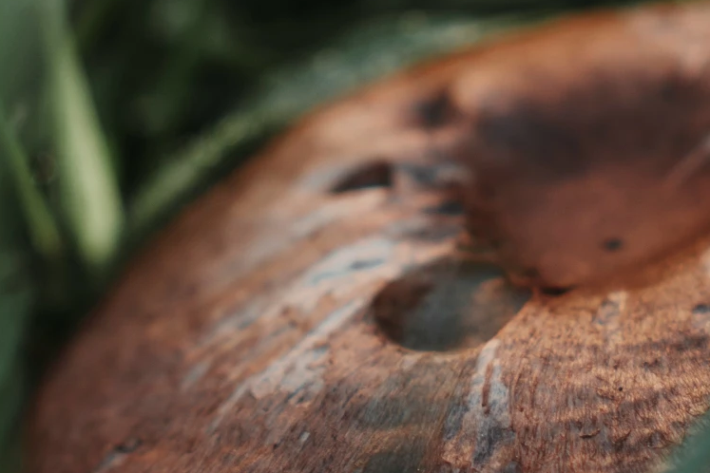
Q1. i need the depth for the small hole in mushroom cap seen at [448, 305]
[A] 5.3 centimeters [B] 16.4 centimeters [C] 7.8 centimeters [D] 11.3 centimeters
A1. B

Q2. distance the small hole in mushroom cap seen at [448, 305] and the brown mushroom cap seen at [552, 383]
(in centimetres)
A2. 2.1 centimeters

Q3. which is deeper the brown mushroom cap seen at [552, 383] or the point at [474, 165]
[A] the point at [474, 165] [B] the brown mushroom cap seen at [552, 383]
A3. A

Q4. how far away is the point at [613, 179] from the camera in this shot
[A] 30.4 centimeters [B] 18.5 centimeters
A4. B

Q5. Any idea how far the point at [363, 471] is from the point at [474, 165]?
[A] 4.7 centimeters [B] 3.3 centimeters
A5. A

